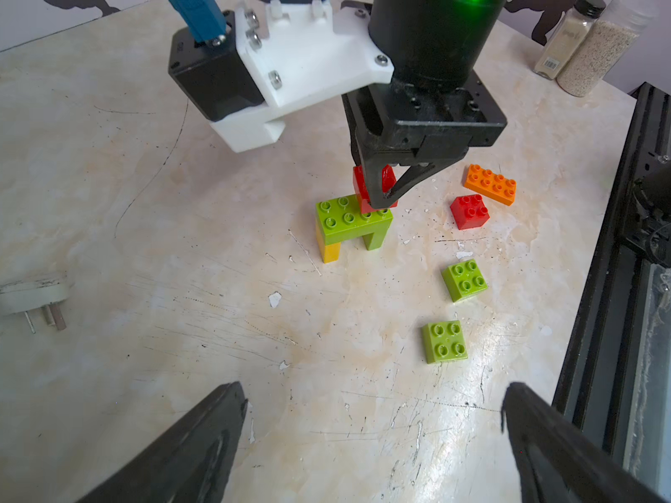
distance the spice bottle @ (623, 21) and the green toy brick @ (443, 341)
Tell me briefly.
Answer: Between the spice bottle @ (623, 21) and the green toy brick @ (443, 341), the distance is 52.1 cm.
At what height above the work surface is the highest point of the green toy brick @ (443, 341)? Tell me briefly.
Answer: The top of the green toy brick @ (443, 341) is 2.3 cm above the work surface.
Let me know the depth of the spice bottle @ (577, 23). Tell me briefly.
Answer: Seen from the camera, the spice bottle @ (577, 23) lies at a depth of 43.2 cm.
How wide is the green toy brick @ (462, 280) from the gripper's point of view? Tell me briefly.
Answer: The green toy brick @ (462, 280) measures 3.7 cm across.
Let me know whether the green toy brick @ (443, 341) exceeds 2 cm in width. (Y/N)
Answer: Y.
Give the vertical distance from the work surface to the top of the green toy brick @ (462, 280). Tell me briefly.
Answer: The top of the green toy brick @ (462, 280) is 2.3 cm above the work surface.
